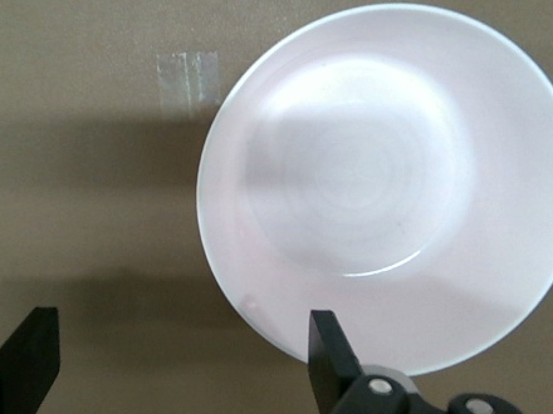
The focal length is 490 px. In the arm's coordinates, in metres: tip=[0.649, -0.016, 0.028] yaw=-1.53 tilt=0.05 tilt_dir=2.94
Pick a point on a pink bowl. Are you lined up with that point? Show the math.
Pink bowl: pixel (387, 187)
Going straight down, the gripper lands at: (191, 280)
Gap right in the image ≈ 0.078 m
Gap up in the image ≈ 0.039 m
Image right, in the arm's axes = (cos(yaw), sin(yaw)) = (cos(-1.53), sin(-1.53)) = (0.041, -0.999)
Image up, in the arm's axes = (-sin(yaw), cos(yaw)) = (0.999, 0.041)
Move = gap right × image right + gap up × image up = 0.078 × (0.041, -0.999) + 0.039 × (0.999, 0.041) = (0.042, -0.076) m
Target = tip + move = (0.649, -0.016) + (0.042, -0.076) = (0.691, -0.092) m
Length of the move = √(0.042² + (-0.076)²) = 0.087 m
Lined up (within 0.02 m)? 0.087 ≥ 0.02, so no
